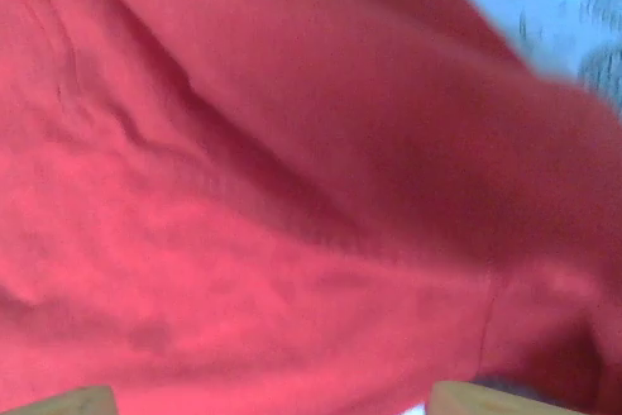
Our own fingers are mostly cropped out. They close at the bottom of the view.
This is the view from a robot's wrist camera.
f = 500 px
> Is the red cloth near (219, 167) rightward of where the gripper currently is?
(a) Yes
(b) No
b
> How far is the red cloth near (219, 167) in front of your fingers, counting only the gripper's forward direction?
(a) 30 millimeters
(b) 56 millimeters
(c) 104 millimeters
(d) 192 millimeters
c
